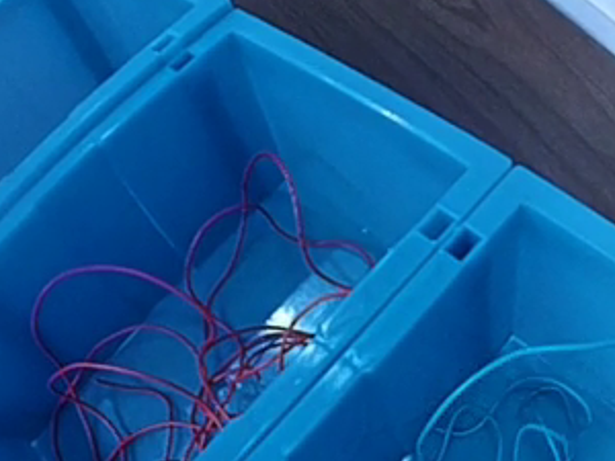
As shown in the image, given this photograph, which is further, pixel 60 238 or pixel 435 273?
pixel 60 238

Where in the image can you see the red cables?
[162,390]

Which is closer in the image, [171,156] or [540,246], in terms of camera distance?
[540,246]

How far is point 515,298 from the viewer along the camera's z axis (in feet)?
0.89

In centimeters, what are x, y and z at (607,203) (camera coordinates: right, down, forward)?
(15.6, -1.6, 34.0)

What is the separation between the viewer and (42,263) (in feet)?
0.96

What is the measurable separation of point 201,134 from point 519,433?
7.83 inches

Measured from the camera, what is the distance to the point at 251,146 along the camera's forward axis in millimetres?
347

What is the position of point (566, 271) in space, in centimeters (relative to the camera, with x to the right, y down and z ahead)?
(9.0, 1.4, 22.9)

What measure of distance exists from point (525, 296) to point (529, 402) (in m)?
0.06

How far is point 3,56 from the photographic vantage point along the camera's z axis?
382 mm

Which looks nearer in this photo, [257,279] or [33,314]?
[33,314]

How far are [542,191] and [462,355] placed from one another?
0.08 m

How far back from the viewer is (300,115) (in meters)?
0.30

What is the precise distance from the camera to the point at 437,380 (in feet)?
0.86

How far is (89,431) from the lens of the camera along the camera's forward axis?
333 millimetres

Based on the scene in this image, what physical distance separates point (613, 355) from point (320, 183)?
6.28 inches

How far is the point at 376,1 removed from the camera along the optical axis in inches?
17.97
